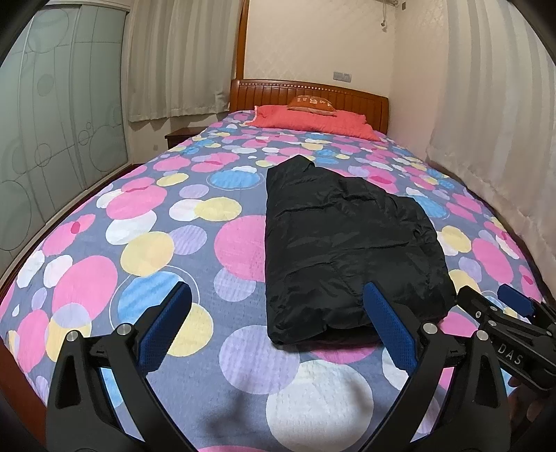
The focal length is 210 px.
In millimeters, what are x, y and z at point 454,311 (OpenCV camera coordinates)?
(299, 147, 252)

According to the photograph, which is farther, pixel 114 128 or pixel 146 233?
pixel 114 128

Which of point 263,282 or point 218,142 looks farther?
point 218,142

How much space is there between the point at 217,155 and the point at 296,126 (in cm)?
77.3

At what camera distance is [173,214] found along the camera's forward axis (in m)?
0.41

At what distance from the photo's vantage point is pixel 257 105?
167.2 cm

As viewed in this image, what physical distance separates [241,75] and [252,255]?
190.3cm

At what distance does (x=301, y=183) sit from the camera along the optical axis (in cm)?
35.2

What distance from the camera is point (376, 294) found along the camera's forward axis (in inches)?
3.70

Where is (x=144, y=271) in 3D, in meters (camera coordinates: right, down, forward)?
(-0.210, 0.071, 0.283)

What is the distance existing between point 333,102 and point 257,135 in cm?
95.8

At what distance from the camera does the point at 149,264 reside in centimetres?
29.5

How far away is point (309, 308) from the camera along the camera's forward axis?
18.5 centimetres

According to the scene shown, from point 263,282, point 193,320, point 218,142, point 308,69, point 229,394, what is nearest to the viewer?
point 229,394

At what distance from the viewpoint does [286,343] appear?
19.8 centimetres

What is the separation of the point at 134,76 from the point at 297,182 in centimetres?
238.2

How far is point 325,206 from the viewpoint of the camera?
30.1 cm

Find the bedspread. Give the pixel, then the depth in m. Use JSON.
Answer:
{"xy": [146, 243], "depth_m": 0.330}
